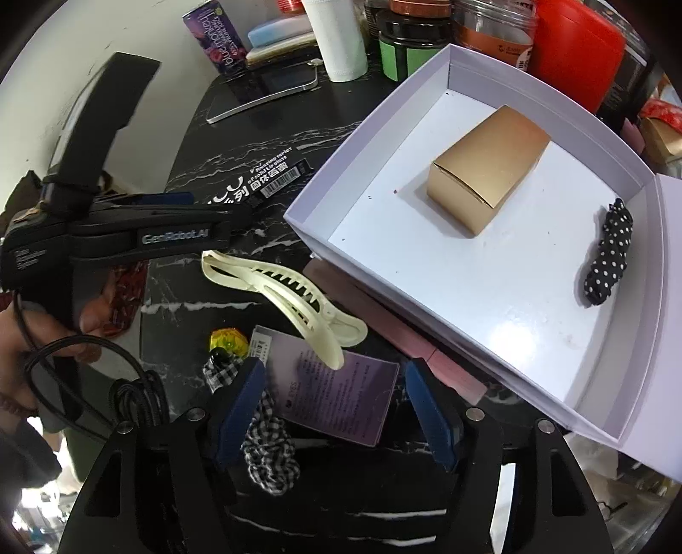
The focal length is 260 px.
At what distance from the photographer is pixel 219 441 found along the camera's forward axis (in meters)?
0.063

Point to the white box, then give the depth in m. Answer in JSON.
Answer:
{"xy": [375, 140], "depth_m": 0.147}

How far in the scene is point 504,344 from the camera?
13.4 centimetres

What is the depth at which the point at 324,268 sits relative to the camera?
161 millimetres

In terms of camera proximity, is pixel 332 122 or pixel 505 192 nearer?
pixel 505 192

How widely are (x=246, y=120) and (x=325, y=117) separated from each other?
0.094 metres

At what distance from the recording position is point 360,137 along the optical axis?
0.132m

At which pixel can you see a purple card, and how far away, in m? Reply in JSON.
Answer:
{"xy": [336, 396], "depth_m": 0.137}

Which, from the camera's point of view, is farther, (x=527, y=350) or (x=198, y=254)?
(x=198, y=254)

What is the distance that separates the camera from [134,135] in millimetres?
380

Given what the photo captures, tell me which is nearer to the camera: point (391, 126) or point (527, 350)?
point (527, 350)

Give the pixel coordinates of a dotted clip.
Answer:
(607, 251)

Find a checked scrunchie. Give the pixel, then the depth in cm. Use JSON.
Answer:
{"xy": [268, 447], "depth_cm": 12.7}

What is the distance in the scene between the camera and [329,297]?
0.513 feet

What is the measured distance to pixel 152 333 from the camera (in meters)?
0.196

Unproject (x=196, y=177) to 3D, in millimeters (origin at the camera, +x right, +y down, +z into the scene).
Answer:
(-144, -118, 227)

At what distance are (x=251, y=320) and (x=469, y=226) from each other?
0.159 meters

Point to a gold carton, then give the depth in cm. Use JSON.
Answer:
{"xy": [490, 166], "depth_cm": 11.9}

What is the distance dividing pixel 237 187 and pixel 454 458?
0.691ft

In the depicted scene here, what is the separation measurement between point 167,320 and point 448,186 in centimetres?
23.6

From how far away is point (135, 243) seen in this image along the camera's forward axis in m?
0.087

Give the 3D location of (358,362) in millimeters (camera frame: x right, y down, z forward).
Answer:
(12, 39, 139)
